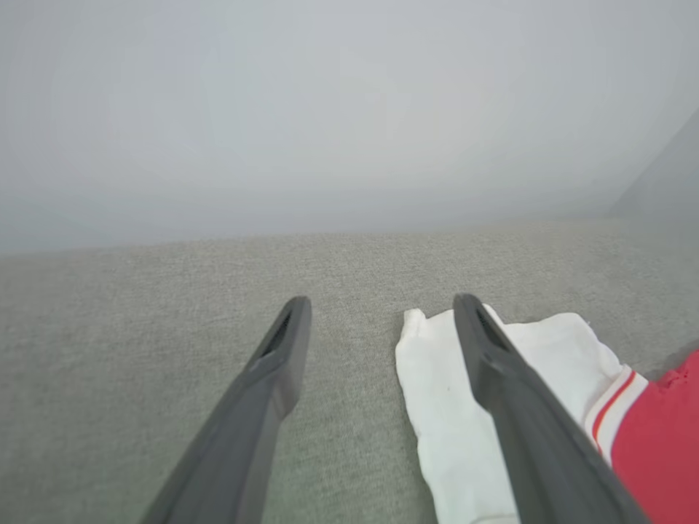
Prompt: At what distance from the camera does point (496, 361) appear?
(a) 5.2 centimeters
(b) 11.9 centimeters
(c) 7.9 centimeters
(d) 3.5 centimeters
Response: c

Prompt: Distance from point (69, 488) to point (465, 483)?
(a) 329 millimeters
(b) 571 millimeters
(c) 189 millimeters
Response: c

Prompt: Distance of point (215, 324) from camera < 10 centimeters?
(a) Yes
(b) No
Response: b

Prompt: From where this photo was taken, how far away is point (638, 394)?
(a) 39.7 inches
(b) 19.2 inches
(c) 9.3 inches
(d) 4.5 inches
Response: c

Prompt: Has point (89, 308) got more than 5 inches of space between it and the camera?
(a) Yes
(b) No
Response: a

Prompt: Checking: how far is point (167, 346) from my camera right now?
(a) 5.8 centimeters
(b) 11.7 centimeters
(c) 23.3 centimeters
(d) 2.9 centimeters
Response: c

